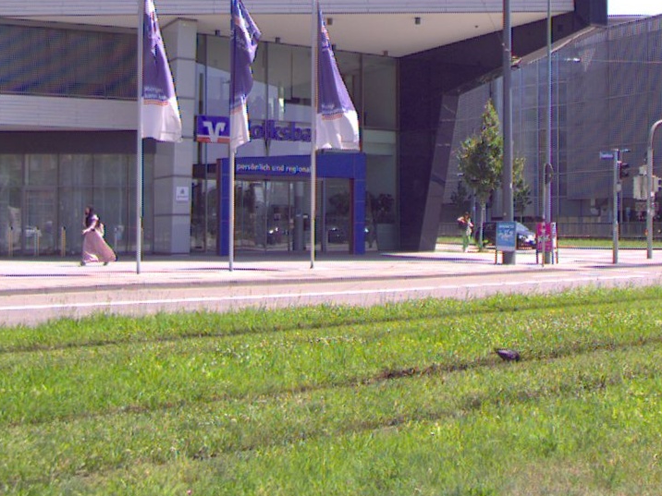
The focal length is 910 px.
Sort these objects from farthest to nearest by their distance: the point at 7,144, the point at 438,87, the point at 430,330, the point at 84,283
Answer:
the point at 438,87 > the point at 7,144 > the point at 84,283 > the point at 430,330

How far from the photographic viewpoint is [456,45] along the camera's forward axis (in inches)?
1440

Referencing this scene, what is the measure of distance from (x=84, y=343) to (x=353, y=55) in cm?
3140

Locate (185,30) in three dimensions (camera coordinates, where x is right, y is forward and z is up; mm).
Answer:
(-5277, 32417, 7570)

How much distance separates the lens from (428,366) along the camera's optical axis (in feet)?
27.7

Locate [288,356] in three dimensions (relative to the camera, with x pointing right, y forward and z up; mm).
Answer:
(-403, 8455, -963)

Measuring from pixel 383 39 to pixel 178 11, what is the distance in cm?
911

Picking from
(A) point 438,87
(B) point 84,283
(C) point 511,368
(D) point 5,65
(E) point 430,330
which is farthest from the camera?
(A) point 438,87

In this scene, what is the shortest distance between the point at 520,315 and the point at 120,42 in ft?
81.9

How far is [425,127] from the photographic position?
38.1m

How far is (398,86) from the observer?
39.6 meters

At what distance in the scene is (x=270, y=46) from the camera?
37.1 metres

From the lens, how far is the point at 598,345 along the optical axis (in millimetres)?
9745

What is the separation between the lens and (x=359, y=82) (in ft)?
140

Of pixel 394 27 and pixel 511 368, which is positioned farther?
pixel 394 27

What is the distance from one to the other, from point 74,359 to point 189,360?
3.34ft

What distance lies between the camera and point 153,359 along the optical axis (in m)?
8.31

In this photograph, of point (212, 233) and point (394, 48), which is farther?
point (394, 48)

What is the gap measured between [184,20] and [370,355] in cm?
2589

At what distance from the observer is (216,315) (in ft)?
39.6

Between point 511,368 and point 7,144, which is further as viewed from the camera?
point 7,144

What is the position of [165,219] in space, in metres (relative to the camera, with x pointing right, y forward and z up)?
(-6.00, 32.92, 1.00)

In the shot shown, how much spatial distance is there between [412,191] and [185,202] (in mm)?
10636
